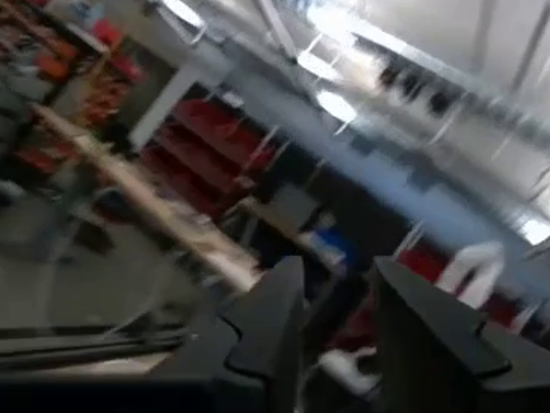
Input: Tell me: pixel (526, 93) or pixel (313, 102), which is nearer the camera? Tell me briefly.
Output: In the depth comparison of pixel (526, 93) and pixel (313, 102), the closer one is pixel (526, 93).
Input: Please tell me the depth of pixel (97, 297) as seen from the camera. Tell me briefly.
Output: Seen from the camera, pixel (97, 297) lies at a depth of 3.15 metres.
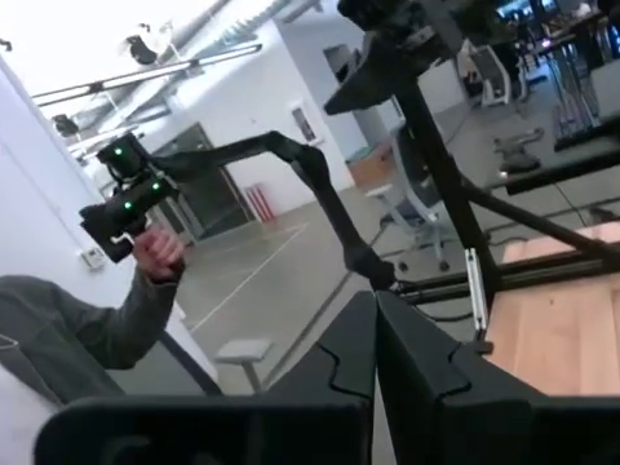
Input: Tell me: pixel (531, 336) or pixel (444, 372), which is nearer the camera? Tell me briefly.
Output: In the depth comparison of pixel (531, 336) and pixel (444, 372), the closer one is pixel (444, 372).
Input: Please tell me the depth of pixel (450, 177) as seen from the camera. Tell me briefly.
Output: Seen from the camera, pixel (450, 177) lies at a depth of 0.77 metres.
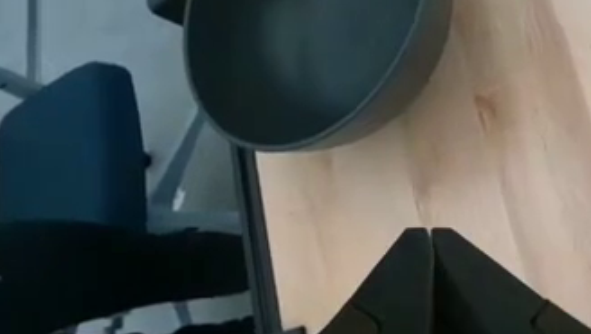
Input: Tell me: pixel (500, 179) or pixel (310, 92), which is nearer the camera? Tell me briefly.
Output: In the depth comparison of pixel (500, 179) and pixel (310, 92), the closer one is pixel (500, 179).
Input: Please tell me the depth of pixel (424, 287) as seen from the camera. Tell me briefly.
Output: Seen from the camera, pixel (424, 287) lies at a depth of 0.08 metres.
